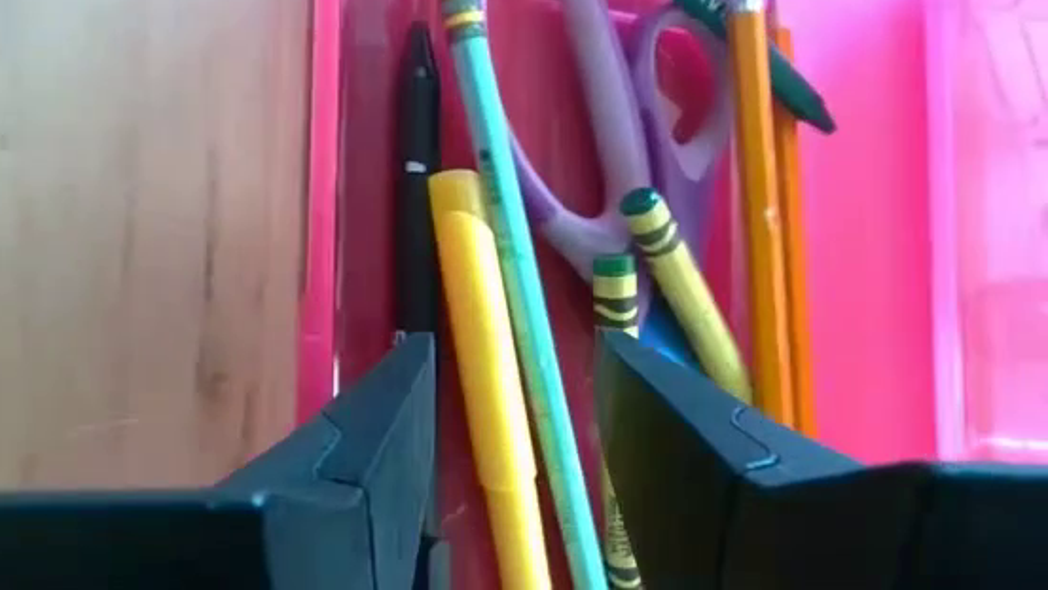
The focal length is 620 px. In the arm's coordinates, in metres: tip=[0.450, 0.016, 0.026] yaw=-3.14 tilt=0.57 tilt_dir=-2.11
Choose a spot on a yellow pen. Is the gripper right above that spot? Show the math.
Yellow pen: pixel (470, 344)
Going straight down, the gripper lands at: (491, 356)
Offset right in the image ≈ -0.004 m
Offset up in the image ≈ 0.003 m
Image right, in the arm's axes = (cos(yaw), sin(yaw)) = (cos(-3.14), sin(-3.14)) = (-1.000, -0.002)
Image up, in the arm's axes = (-sin(yaw), cos(yaw)) = (0.002, -1.000)
Move = offset right × image right + offset up × image up = -0.004 × (-1.000, -0.002) + 0.003 × (0.002, -1.000) = (0.004, -0.003) m
New position = tip + move = (0.450, 0.016) + (0.004, -0.003) = (0.454, 0.013) m
Length of the move = √(0.004² + (-0.003)²) = 0.005 m
Lined up (within 0.02 m)? 0.005 < 0.02, so yes
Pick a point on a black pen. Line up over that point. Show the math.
Black pen: pixel (415, 173)
Going straight down, the gripper lands at: (491, 356)
Offset right in the image ≈ -0.014 m
Offset up in the image ≈ 0.036 m
Image right, in the arm's axes = (cos(yaw), sin(yaw)) = (cos(-3.14), sin(-3.14)) = (-1.000, -0.002)
Image up, in the arm's axes = (-sin(yaw), cos(yaw)) = (0.002, -1.000)
Move = offset right × image right + offset up × image up = -0.014 × (-1.000, -0.002) + 0.036 × (0.002, -1.000) = (0.014, -0.036) m
New position = tip + move = (0.450, 0.016) + (0.014, -0.036) = (0.464, -0.020) m
Length of the move = √(0.014² + (-0.036)²) = 0.039 m
Lined up to begin with (within 0.02 m)? 0.039 ≥ 0.02, so no
